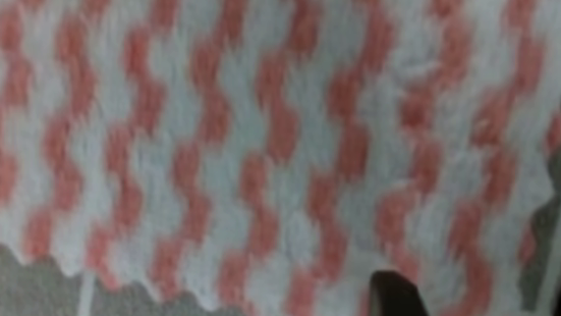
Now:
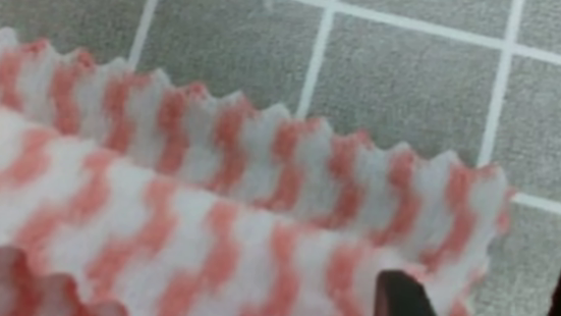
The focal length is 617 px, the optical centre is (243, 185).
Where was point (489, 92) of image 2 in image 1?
out of view
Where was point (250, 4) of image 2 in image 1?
out of view
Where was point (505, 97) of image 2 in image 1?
out of view
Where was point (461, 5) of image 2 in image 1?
out of view
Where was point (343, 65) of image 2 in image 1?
out of view
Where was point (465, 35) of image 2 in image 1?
out of view
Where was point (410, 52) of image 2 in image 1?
out of view
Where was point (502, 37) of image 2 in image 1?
out of view
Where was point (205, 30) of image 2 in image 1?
out of view
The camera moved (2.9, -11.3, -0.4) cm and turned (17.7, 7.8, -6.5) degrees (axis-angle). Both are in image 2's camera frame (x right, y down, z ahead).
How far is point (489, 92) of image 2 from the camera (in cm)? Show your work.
Same point in image 1: out of view, so can't triangulate
Estimated depth ≈ 18.4 cm
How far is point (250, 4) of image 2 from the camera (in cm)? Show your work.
Same point in image 1: out of view, so can't triangulate
Estimated depth ≈ 19.4 cm
